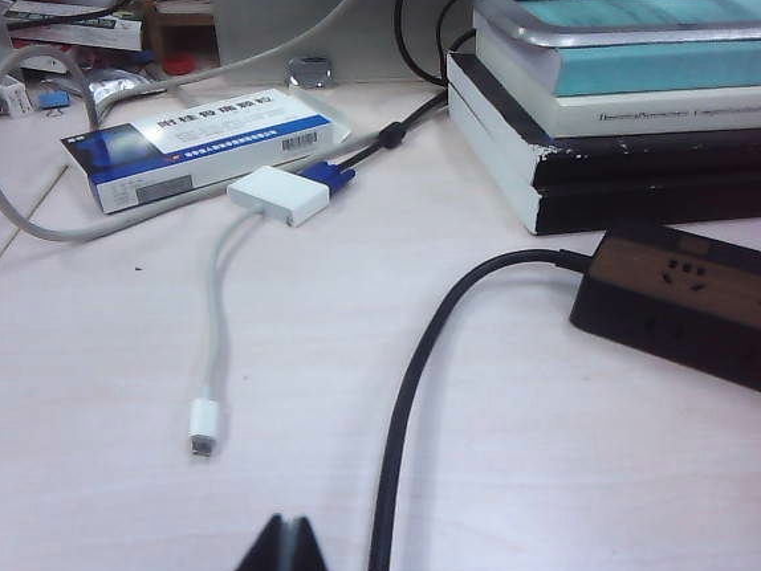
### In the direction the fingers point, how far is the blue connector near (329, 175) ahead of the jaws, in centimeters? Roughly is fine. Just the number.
35

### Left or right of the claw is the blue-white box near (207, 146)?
left

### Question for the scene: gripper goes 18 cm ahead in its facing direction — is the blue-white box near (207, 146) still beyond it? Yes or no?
yes

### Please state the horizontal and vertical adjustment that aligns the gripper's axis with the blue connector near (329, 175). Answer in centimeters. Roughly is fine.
left by 1 / down by 6

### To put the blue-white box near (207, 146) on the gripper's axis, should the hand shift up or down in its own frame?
down

